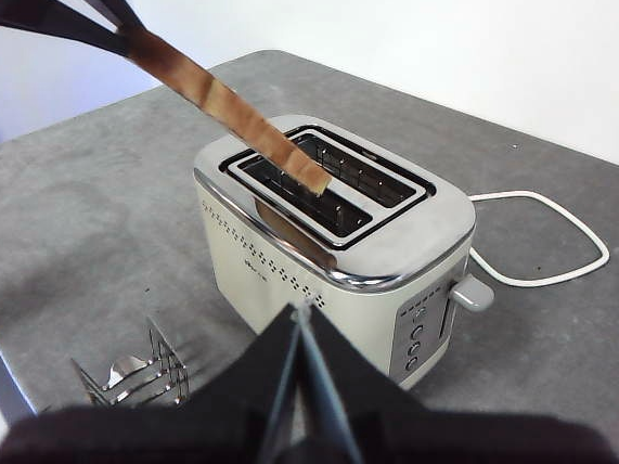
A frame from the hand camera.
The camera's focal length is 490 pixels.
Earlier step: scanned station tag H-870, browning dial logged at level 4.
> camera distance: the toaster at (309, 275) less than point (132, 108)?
Yes
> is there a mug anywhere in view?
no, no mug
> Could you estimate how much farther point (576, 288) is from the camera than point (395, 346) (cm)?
17.3
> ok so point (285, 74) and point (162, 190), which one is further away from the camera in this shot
point (285, 74)
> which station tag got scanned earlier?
The station tag scanned was H-870.
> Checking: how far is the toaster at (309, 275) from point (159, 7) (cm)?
134.6
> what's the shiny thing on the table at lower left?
small metal wire rack
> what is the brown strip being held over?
The brown strip is over the toaster's slots.
